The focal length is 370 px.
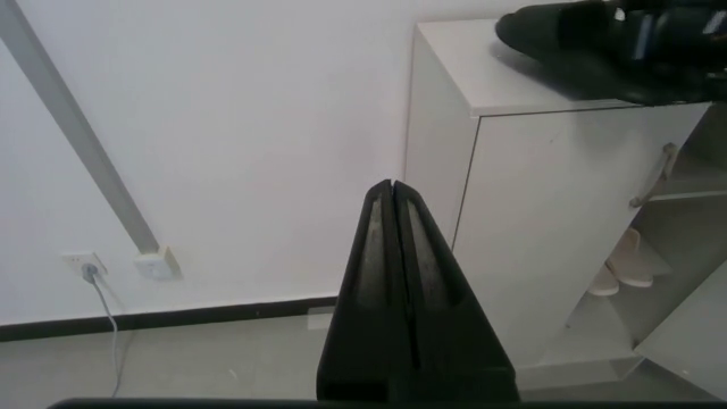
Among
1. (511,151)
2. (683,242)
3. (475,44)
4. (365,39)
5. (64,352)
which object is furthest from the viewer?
(64,352)

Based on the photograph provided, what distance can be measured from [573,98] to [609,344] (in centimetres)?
77.6

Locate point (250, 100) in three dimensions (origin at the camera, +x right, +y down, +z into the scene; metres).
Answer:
(-0.197, -0.189, 0.658)

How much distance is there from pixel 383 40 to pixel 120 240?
72.7 cm

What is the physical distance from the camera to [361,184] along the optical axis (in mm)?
802

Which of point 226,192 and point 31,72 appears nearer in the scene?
point 31,72

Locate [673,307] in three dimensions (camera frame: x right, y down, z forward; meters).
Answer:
(0.635, 0.203, 0.760)

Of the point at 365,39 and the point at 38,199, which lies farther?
the point at 38,199

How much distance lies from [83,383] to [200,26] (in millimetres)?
1002

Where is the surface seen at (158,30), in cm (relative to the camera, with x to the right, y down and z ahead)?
(-31.3, -27.3, 57.0)

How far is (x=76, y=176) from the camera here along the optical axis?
2.404 ft

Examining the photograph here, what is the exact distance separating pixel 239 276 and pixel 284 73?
0.567 meters

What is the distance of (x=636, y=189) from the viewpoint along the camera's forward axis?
0.476 metres

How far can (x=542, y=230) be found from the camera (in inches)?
19.82

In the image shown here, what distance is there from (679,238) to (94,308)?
1416mm

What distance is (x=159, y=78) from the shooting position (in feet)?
2.029

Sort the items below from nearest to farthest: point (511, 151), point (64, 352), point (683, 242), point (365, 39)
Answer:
point (511, 151)
point (365, 39)
point (683, 242)
point (64, 352)

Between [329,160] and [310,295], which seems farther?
[310,295]

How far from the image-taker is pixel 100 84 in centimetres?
61.8

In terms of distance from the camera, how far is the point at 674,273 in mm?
758

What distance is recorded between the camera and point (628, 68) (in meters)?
0.339

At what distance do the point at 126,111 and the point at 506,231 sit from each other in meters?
0.653

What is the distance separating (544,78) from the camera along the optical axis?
0.410 m
